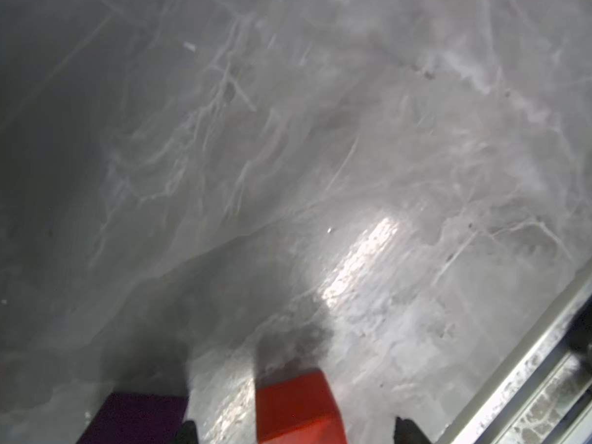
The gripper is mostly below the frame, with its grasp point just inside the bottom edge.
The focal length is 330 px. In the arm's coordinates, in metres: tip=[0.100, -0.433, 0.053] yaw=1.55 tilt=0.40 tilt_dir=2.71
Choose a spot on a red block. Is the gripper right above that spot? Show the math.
Red block: pixel (301, 433)
Going straight down, the gripper lands at: (297, 393)
Error right in the image ≈ -0.001 m
Error up in the image ≈ -0.007 m
Image right, in the arm's axes = (cos(yaw), sin(yaw)) = (cos(1.55), sin(1.55)) = (0.021, 1.000)
Image up, in the arm's axes = (-sin(yaw), cos(yaw)) = (-1.000, 0.021)
Move = error right × image right + error up × image up = -0.001 × (0.021, 1.000) + (-0.007) × (-1.000, 0.021) = (0.007, -0.001) m
New position = tip + move = (0.100, -0.433) + (0.007, -0.001) = (0.107, -0.434) m
Distance to move = √(0.007² + (-0.001)²) = 0.007 m
Lined up (within 0.02 m)? 0.007 < 0.02, so yes
